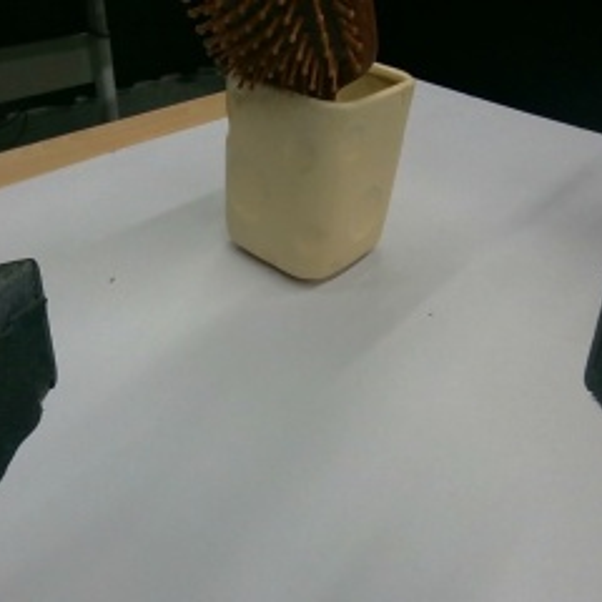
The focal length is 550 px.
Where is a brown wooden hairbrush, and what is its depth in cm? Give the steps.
Position in the image: (294, 43)
Edges: (209, 50), (374, 50)
Apparent span = 374 − 209 = 165 px
True span ≈ 8.0 cm
Depth = focal length × true span / apparent span = 550 × 8.0 / 165 = 26.7 cm
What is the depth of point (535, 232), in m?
0.398
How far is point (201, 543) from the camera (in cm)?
20.0
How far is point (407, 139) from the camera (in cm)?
51.8
